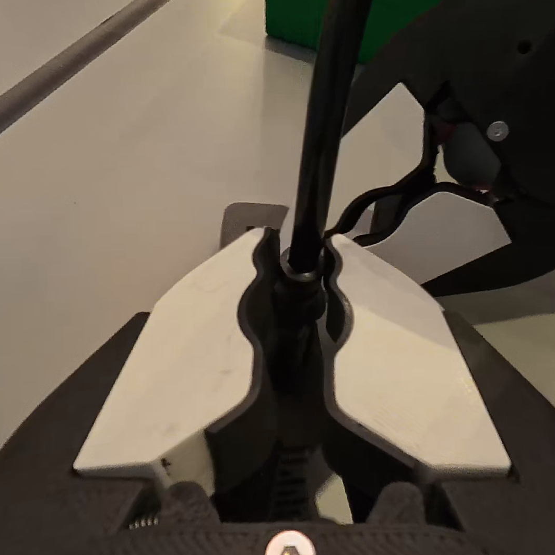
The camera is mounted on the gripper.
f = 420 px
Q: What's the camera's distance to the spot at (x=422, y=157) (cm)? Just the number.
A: 13.7
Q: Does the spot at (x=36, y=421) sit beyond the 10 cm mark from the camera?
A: nope
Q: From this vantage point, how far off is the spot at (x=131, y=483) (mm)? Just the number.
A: 64
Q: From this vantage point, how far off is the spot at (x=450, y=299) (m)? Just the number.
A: 0.224
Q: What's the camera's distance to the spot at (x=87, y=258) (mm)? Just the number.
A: 216
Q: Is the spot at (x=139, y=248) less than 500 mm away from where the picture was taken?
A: yep
